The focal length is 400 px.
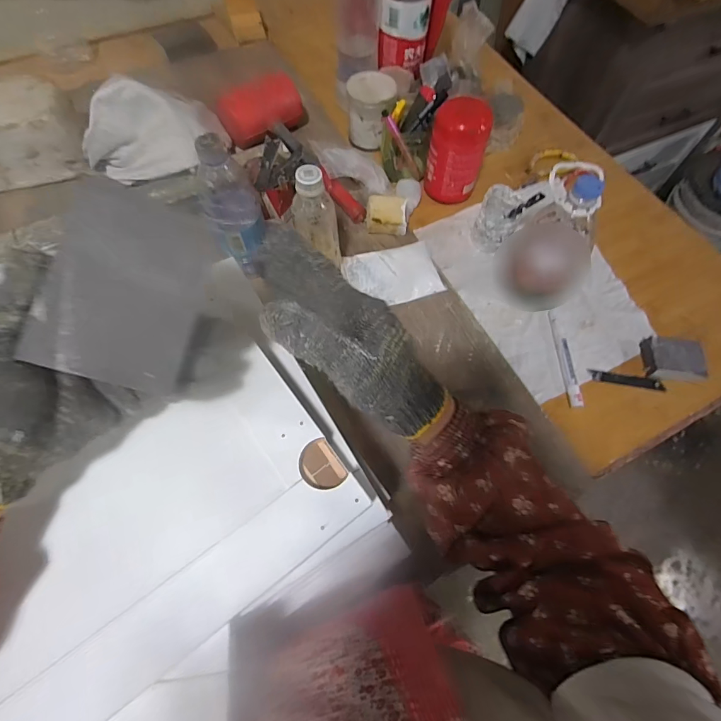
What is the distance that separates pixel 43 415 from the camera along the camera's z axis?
0.214m

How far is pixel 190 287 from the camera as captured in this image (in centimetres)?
22.4

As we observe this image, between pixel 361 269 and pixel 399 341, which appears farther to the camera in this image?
pixel 361 269

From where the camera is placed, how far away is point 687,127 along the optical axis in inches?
56.18

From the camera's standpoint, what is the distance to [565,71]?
1206mm

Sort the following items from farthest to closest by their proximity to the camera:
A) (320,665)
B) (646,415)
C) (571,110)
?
1. (571,110)
2. (646,415)
3. (320,665)

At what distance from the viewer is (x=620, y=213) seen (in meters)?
0.693

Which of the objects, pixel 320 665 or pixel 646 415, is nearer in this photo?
pixel 320 665

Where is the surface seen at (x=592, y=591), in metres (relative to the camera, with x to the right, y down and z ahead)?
(0.142, 0.141, 0.245)

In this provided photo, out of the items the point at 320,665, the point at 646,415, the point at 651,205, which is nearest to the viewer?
the point at 320,665

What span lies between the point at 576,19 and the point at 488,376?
123.3 centimetres

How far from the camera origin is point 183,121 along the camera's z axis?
22.66 inches

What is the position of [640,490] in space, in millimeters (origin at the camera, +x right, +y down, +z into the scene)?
(1015, 472, 1454)

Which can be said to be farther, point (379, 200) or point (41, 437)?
point (379, 200)

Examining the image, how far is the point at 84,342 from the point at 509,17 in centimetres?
166.3

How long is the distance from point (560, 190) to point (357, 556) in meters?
0.480

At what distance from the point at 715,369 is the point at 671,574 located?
3.663ft

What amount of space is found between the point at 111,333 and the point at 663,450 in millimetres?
1762

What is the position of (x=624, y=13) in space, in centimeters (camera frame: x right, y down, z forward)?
(66.1, -86.8, 100.2)

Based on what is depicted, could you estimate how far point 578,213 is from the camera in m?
0.485

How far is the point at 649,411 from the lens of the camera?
52.0cm

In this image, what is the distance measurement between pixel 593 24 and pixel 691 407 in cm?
114.2

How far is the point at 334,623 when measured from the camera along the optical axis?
0.290 meters
